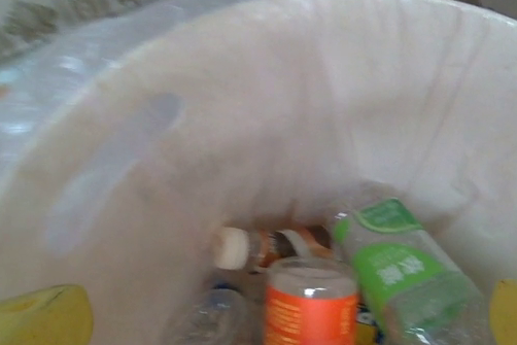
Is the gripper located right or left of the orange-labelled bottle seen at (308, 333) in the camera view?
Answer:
left
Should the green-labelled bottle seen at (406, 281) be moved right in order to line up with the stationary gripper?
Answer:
no
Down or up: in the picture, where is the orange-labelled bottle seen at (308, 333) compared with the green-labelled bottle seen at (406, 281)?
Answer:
down
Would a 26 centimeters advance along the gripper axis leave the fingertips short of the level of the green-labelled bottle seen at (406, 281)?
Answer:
no
